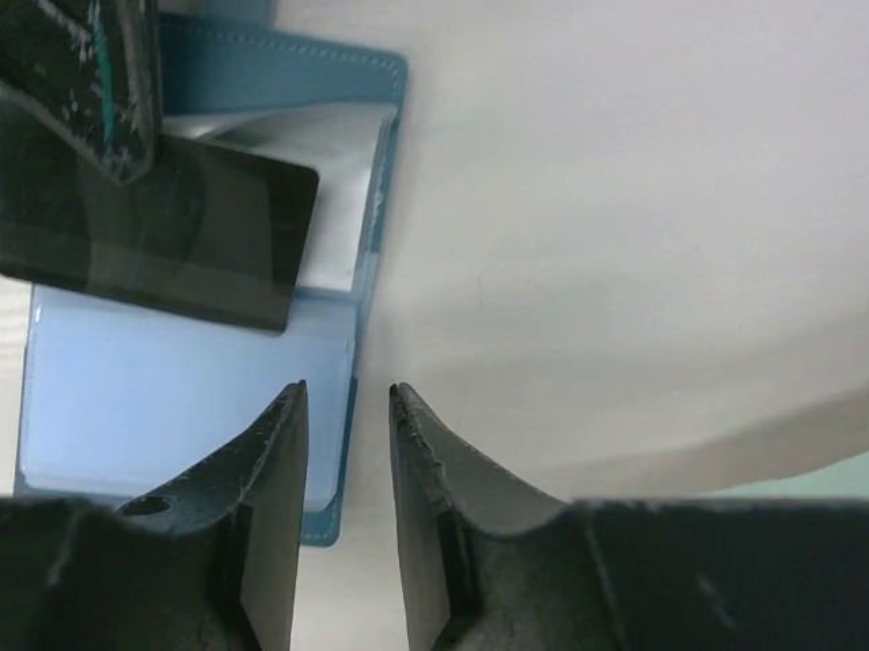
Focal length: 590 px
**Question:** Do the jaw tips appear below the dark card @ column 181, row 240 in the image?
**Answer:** Yes

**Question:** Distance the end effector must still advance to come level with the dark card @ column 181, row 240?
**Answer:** Around 4.5 cm

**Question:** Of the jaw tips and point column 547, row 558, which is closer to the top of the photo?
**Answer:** The jaw tips

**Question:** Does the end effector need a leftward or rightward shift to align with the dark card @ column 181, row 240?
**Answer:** Left

